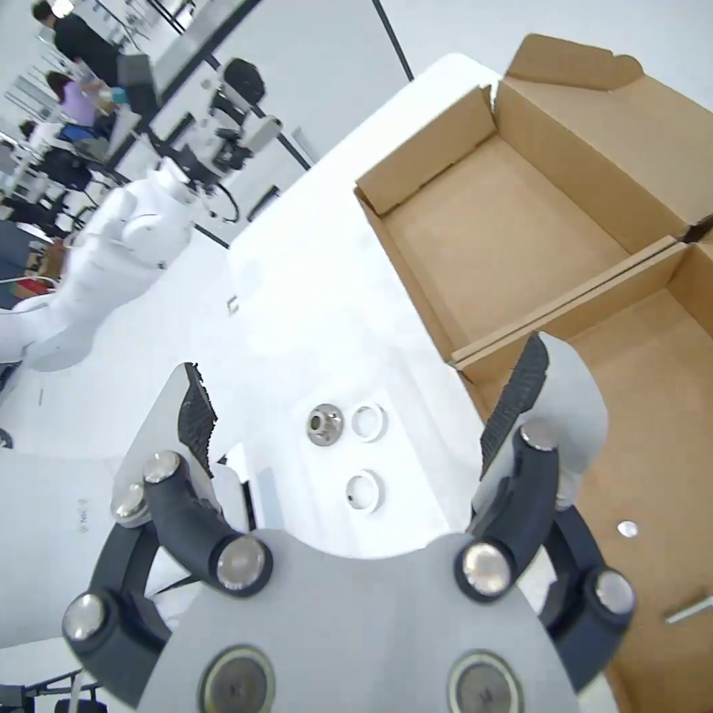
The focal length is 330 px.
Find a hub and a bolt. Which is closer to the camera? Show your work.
Hub: pixel (325, 423), depth ≈ 41.5 cm
Bolt: pixel (693, 609), depth ≈ 20.4 cm
Depths: 20.4 < 41.5
Closer to the camera: bolt
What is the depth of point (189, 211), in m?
0.43
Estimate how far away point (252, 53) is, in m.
0.66
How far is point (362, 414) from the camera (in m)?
0.41
